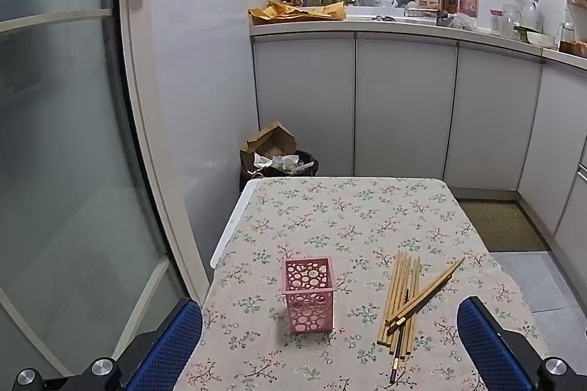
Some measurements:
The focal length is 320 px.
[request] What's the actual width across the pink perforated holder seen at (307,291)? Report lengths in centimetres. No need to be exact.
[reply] 7 cm
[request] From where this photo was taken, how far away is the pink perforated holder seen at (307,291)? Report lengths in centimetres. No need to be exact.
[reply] 43 cm
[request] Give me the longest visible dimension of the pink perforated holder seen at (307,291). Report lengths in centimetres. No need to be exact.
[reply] 12 cm
